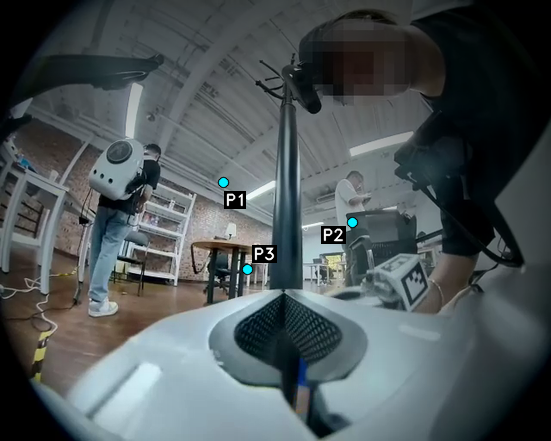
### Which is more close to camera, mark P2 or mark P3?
mark P2

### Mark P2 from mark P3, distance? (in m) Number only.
3.36

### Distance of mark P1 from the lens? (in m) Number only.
3.63

